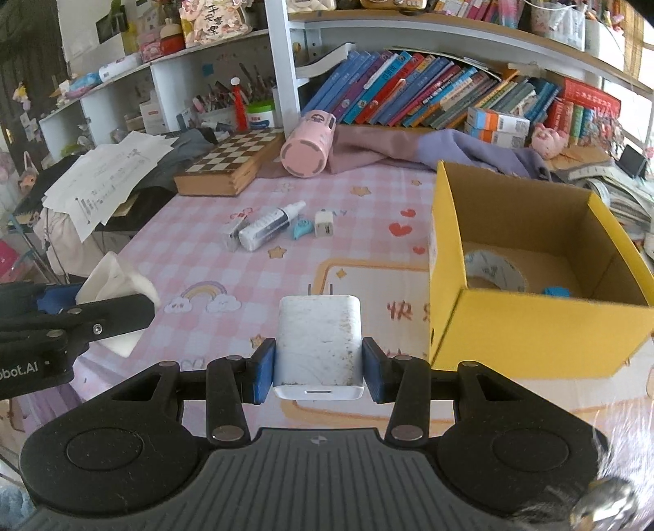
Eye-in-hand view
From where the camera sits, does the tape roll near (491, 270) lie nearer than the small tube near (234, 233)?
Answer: yep
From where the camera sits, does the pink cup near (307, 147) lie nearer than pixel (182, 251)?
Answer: nope
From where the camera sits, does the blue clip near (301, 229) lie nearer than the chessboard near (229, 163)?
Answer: yep
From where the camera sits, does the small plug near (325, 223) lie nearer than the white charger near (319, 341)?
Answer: nope
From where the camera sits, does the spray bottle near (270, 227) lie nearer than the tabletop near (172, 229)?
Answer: yep
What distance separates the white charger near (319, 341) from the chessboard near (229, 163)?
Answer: They're about 515 millimeters apart.
